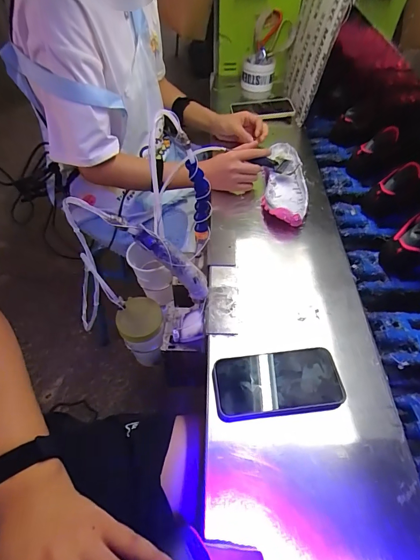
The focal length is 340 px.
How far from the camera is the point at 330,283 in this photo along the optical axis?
55.8 cm

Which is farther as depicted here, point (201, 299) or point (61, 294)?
point (61, 294)

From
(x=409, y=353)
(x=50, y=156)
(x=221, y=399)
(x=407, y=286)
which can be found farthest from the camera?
(x=50, y=156)

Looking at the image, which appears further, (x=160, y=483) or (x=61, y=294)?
(x=61, y=294)

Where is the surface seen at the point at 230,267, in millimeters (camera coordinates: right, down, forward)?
(36, -21, 583)

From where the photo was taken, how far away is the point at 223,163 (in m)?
0.676

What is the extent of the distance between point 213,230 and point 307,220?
0.611 feet

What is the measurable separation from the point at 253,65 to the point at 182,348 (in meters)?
0.917

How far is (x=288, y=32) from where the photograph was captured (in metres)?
0.994

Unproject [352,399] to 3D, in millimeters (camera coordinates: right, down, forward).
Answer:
(189, 158, 447)

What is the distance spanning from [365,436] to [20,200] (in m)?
0.827

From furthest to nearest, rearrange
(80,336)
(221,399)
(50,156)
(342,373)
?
1. (80,336)
2. (50,156)
3. (342,373)
4. (221,399)

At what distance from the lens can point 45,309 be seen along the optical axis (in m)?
1.471

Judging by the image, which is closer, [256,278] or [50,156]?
[256,278]

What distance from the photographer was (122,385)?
1271 mm

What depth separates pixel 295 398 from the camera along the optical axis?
1.426 ft

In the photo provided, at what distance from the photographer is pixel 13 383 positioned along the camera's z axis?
0.351m

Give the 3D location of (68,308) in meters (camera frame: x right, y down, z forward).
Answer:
(-0.616, 0.123, 1.476)

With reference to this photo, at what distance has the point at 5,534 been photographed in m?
0.272

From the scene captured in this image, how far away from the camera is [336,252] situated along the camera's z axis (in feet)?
1.955

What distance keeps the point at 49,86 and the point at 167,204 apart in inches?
13.70

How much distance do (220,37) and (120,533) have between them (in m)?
1.206

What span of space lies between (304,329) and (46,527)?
38.1 cm
